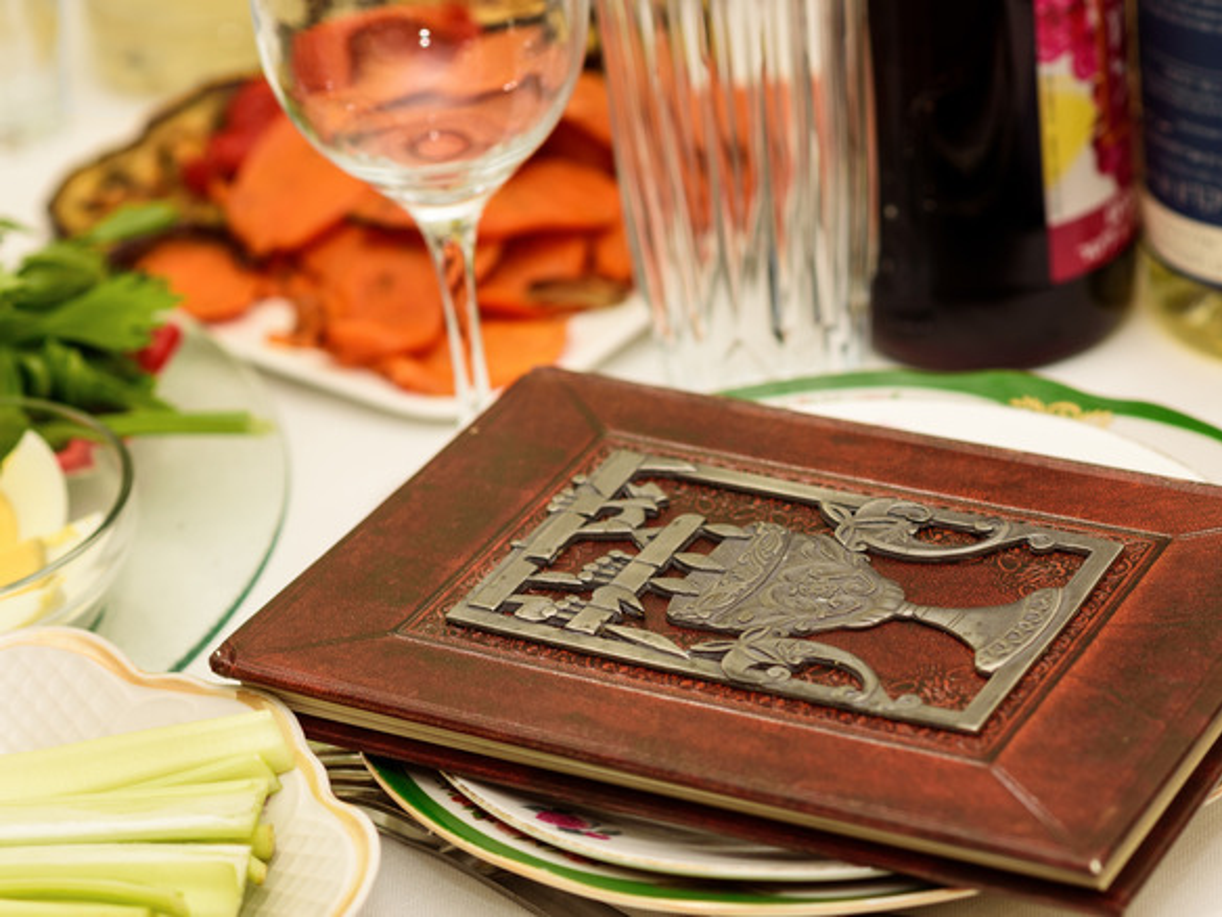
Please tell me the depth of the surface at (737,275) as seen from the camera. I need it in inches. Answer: 33.0 inches.
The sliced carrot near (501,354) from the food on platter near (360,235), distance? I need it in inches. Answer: 2.5 inches.
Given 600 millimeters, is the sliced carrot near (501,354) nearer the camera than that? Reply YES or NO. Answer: NO.
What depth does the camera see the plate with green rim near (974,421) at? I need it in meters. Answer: 0.742 meters.
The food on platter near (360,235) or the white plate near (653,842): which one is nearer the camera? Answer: The white plate.
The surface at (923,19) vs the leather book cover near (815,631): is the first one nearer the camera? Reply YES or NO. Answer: NO.
